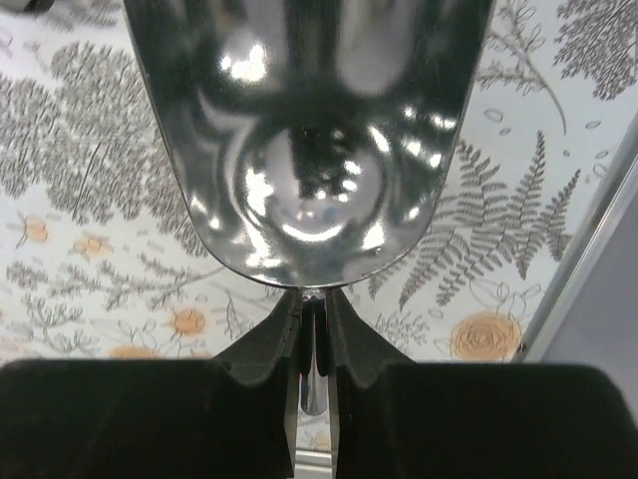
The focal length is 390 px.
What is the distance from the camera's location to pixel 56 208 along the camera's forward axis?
0.641 ft

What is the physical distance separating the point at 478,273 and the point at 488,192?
47 mm

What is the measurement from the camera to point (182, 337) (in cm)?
23.6

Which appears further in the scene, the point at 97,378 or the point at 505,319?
the point at 505,319

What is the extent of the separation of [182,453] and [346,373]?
43 millimetres

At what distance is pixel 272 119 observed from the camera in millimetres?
101

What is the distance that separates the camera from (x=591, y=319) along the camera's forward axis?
0.22 metres

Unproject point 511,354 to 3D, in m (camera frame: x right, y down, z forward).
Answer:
(0.117, 0.067, 0.236)

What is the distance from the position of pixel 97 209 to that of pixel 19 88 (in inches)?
2.35

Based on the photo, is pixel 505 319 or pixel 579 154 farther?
pixel 505 319

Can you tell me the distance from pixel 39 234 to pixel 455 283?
0.22m

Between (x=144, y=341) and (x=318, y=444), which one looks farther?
(x=318, y=444)

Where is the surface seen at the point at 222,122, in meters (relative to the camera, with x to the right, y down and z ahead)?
(-0.025, -0.031, 0.100)

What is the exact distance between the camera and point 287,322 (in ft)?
0.34

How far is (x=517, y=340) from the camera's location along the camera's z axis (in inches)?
9.09

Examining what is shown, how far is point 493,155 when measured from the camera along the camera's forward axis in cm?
17.7

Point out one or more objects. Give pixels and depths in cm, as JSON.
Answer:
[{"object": "shiny metal scoop", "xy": [314, 140], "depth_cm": 10.4}]

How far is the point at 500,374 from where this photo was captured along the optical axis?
0.110 feet
